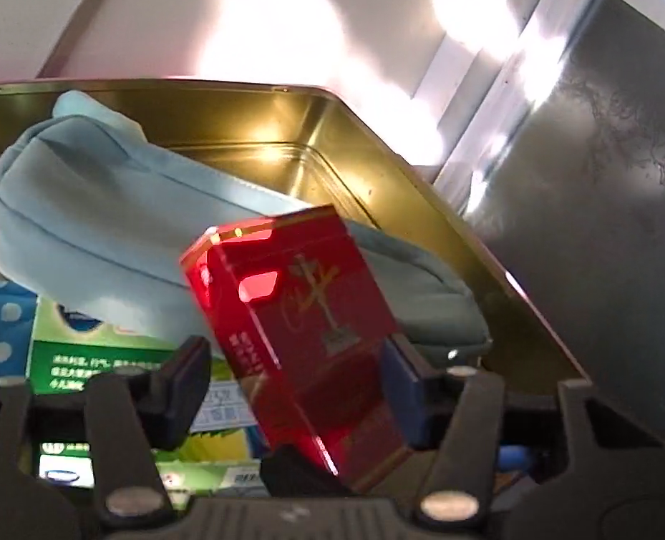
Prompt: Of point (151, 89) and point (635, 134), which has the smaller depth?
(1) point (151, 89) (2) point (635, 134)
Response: (1)

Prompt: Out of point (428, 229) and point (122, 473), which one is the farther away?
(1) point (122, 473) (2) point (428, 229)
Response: (2)

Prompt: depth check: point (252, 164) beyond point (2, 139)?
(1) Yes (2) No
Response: (1)

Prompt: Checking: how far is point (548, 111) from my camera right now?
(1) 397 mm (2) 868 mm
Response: (1)

